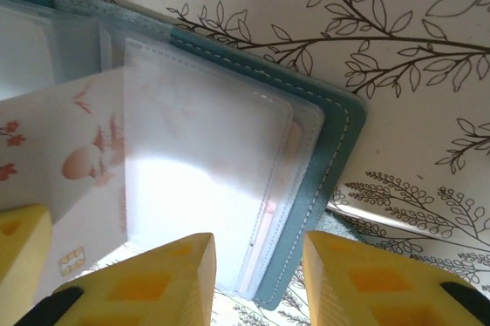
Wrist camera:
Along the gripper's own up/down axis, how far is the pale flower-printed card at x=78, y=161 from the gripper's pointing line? Up 16 millimetres
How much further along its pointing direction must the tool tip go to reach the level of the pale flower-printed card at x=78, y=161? ~19 millimetres
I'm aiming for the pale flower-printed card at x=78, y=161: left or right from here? Left
